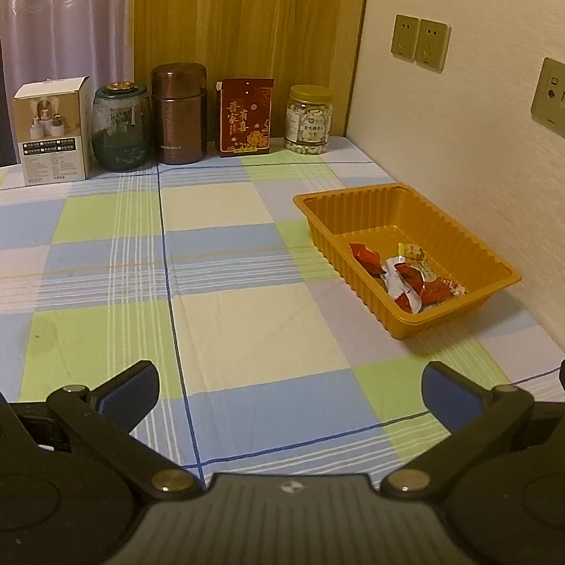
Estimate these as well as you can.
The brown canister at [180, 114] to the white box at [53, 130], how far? 24.8 centimetres
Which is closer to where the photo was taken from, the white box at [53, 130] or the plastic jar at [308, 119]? the white box
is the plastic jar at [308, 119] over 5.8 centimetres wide yes
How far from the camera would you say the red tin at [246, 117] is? 77.4 centimetres
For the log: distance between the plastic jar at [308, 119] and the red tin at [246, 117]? 13.3 centimetres
